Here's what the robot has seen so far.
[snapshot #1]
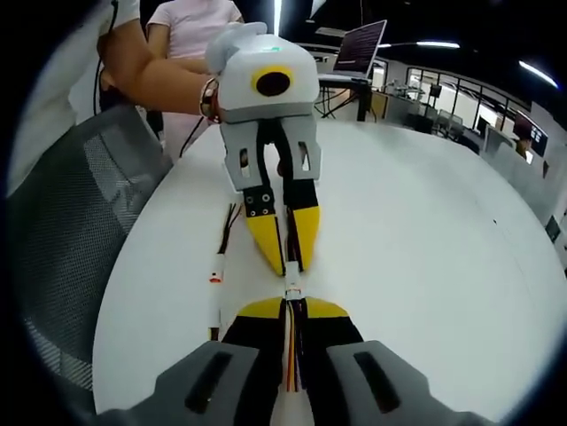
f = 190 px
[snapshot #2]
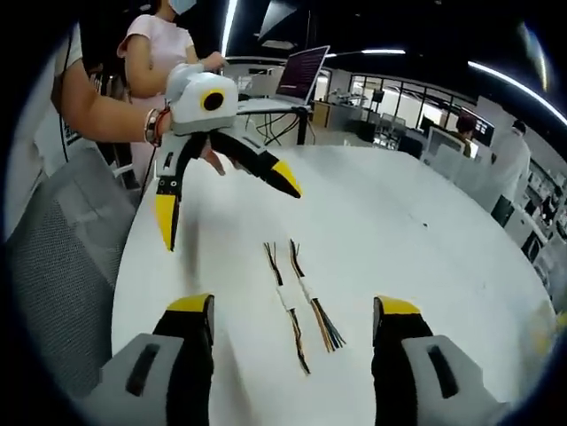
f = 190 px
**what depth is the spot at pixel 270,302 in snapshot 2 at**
I'd estimate 19.8 centimetres.

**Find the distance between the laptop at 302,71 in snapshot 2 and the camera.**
55.9 centimetres.

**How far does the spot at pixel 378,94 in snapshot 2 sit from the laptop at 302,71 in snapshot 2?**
The distance is about 408.6 centimetres.

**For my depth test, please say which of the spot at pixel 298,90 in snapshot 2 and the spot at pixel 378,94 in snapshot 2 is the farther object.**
That's the spot at pixel 378,94 in snapshot 2.

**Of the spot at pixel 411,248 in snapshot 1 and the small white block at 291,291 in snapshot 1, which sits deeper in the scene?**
It's the spot at pixel 411,248 in snapshot 1.

